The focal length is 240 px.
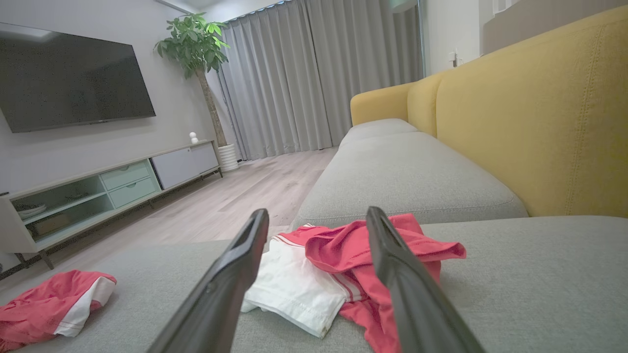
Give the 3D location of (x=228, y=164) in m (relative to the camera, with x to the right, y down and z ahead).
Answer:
(-1.191, -0.440, 3.369)

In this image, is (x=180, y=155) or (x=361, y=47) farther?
(x=361, y=47)

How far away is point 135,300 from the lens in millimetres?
353

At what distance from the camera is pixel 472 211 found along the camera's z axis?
0.52 m

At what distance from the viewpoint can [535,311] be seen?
216 mm

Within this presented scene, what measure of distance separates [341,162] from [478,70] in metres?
0.58

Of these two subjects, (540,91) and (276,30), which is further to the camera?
(276,30)

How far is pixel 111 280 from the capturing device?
367 mm

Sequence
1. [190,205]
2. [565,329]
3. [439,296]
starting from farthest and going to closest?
[190,205] → [565,329] → [439,296]

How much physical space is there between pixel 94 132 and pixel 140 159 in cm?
48.7

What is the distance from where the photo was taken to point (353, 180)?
74.1cm

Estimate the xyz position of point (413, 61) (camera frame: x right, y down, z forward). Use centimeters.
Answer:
(129.0, -175.3, 309.5)

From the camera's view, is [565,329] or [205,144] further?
[205,144]

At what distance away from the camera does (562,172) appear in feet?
1.48

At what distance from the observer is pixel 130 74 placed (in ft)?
7.62

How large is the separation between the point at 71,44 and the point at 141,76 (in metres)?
0.64

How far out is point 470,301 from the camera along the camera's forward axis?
0.790 ft

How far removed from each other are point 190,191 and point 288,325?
9.294 feet

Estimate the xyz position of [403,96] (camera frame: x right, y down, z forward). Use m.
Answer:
(0.904, -1.017, 2.449)

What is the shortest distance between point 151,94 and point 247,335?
126.33 inches

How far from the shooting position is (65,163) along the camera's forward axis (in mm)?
1836

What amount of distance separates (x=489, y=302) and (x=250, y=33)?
418.4 cm

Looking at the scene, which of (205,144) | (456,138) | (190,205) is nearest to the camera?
(456,138)
